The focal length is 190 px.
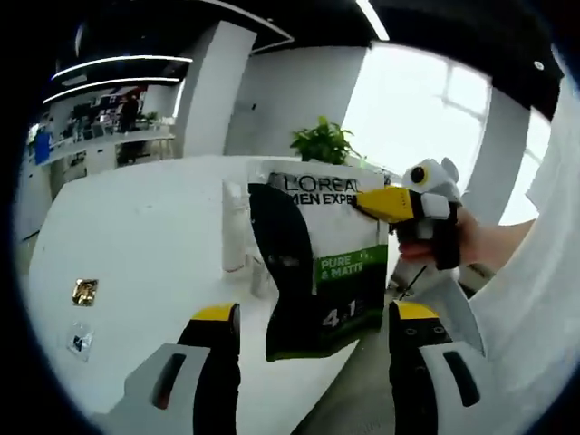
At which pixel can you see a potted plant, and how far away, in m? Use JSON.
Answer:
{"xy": [323, 143], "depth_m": 0.955}

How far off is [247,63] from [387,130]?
2.906 metres

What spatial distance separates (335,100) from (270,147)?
4.183ft

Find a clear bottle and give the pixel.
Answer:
(237, 227)

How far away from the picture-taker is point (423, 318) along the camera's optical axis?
0.080m

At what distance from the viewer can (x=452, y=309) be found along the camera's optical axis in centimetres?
19.5

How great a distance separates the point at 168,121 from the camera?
3.062 metres

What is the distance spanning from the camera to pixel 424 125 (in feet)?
5.673

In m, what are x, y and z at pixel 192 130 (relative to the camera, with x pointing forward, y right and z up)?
(2.042, -1.586, 1.260)

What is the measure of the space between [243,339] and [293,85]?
313.7cm

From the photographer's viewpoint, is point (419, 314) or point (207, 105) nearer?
point (419, 314)

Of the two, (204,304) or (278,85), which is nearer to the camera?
(204,304)

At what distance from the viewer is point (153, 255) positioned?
0.288 m

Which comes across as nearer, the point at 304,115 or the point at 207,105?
the point at 207,105

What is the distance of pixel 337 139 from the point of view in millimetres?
957

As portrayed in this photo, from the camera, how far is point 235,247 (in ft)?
0.909

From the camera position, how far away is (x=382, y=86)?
6.052ft

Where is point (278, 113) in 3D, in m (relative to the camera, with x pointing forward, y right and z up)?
(2.628, -0.471, 1.713)

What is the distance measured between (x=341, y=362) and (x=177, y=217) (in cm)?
49.5
